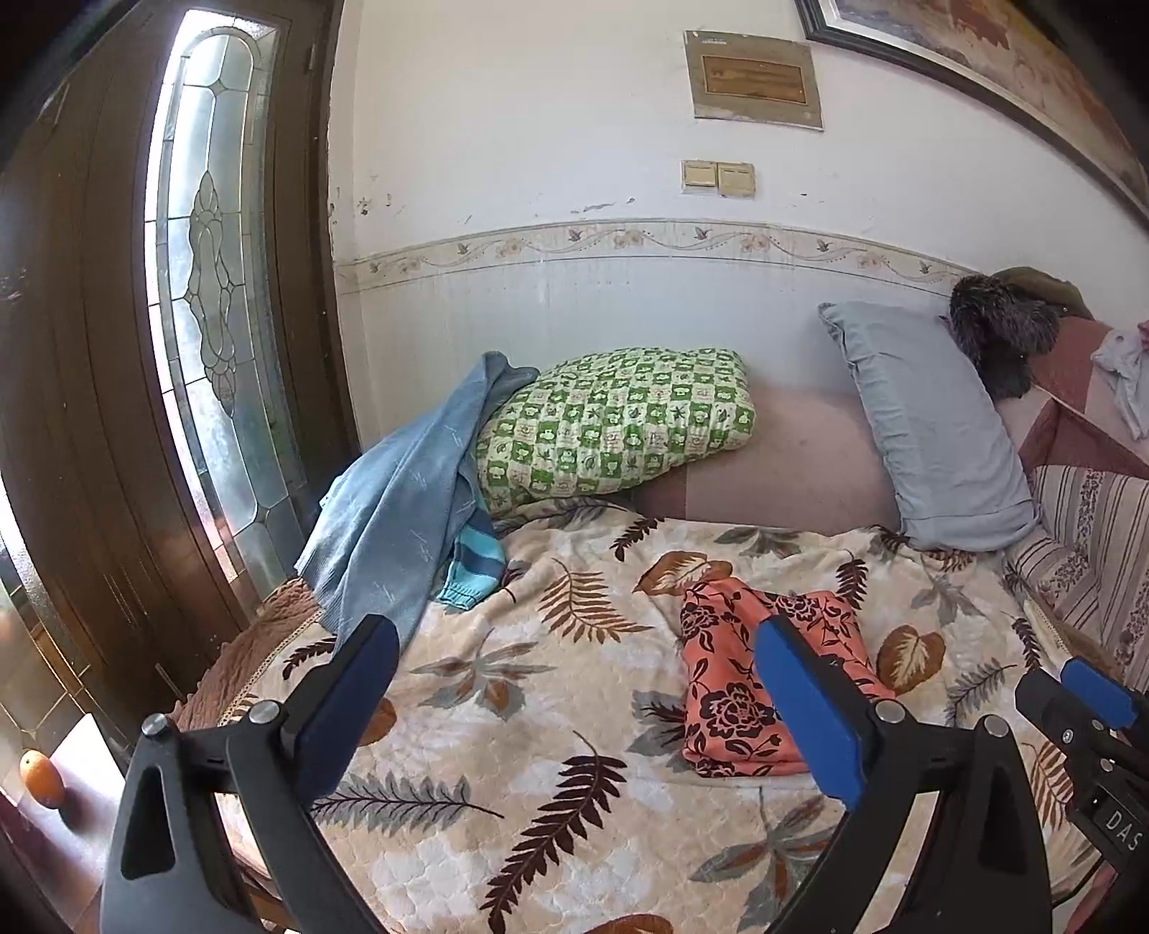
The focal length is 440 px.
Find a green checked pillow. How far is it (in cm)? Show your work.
Location: (604, 423)
Edges: (476, 452), (747, 389)
Size in pixels = √((747 - 476)² + (452 - 389)²) = 278 px
Real size ≈ 49.2 cm
Distance = focal length · real size / size in pixels = 440 · 49.2 / 278 = 77.9 cm
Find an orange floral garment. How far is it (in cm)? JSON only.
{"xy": [736, 734], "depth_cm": 34.8}
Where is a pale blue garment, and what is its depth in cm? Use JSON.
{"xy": [393, 516], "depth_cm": 66.3}
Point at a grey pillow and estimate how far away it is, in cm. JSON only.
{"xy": [951, 458], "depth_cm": 58.8}
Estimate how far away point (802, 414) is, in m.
0.81
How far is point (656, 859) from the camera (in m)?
0.28
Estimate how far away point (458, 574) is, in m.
0.66
